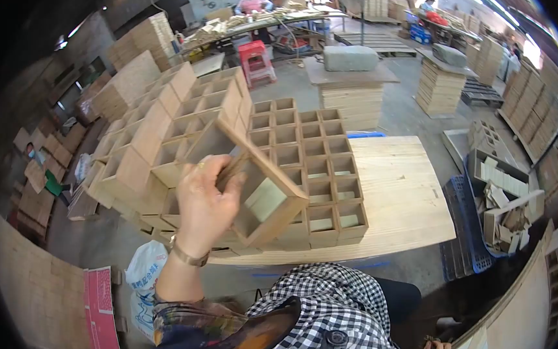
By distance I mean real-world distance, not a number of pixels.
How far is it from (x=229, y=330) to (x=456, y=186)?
1222 mm

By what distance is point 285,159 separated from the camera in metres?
0.66

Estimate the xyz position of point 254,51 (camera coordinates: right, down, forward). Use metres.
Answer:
(-0.283, -1.377, 1.907)

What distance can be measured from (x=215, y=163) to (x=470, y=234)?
1155mm

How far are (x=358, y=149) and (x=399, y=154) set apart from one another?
0.20 m

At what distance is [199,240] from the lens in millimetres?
212

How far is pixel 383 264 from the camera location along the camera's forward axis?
0.95 meters

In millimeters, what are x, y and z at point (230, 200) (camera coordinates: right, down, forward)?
(-56, 30, 224)

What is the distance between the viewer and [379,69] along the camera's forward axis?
105.7cm

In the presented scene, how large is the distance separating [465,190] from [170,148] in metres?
1.33

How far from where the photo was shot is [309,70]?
1112 mm

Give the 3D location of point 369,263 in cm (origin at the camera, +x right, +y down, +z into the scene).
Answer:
(50.3, 49.1, 94.2)

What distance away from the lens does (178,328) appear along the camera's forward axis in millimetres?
158

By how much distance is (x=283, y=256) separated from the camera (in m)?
0.68

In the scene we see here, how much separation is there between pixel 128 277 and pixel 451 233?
1.77 metres

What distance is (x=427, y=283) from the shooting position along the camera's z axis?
80.1 cm

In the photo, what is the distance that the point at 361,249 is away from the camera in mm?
648

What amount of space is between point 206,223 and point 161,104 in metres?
0.45
